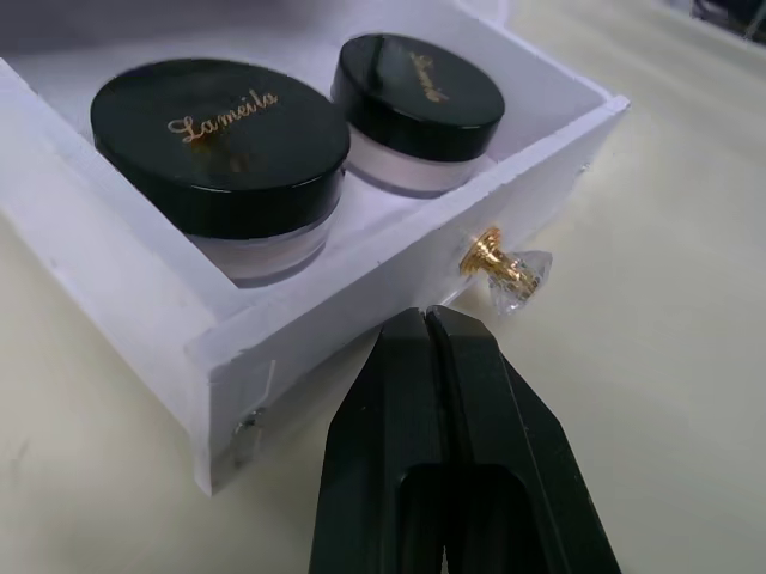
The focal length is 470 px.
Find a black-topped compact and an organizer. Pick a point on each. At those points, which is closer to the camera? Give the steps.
Black-topped compact: at (424, 113), depth ≈ 12.3 cm
Organizer: at (219, 349), depth ≈ 5.7 cm
Depths: 5.7 < 12.3
Closer: organizer
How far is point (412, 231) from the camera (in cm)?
7.8
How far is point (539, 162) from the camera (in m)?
0.101
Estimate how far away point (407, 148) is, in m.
0.131
